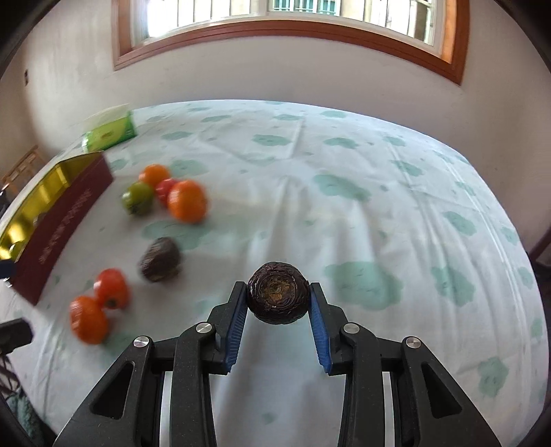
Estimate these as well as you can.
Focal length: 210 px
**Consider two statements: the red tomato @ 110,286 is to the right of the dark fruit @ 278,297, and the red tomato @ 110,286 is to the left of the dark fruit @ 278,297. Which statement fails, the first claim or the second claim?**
The first claim

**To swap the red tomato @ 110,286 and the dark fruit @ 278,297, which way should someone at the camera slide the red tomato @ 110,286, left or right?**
Right

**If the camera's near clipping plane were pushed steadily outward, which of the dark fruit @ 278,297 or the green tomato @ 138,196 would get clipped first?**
The dark fruit

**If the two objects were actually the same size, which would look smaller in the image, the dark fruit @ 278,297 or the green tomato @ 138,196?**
The green tomato

